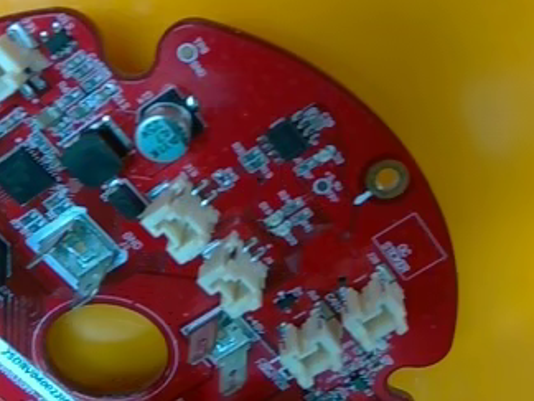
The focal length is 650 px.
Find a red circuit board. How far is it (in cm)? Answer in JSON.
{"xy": [315, 223], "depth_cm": 10.0}
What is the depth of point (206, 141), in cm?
9.2
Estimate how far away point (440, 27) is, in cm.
10.1
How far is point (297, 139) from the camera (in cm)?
9.5
